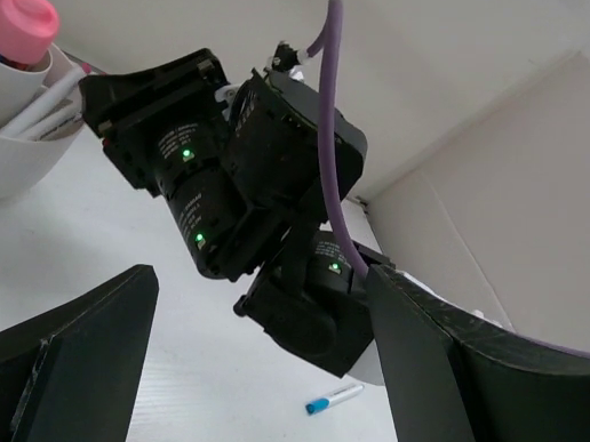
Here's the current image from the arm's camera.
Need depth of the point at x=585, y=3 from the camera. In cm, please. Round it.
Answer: roughly 75cm
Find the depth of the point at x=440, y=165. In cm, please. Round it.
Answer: roughly 99cm
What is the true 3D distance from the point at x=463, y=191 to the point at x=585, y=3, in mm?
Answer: roughly 374mm
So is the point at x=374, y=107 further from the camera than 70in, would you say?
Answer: no
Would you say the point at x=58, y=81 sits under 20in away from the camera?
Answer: yes
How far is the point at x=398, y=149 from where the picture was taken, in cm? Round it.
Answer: roughly 94cm
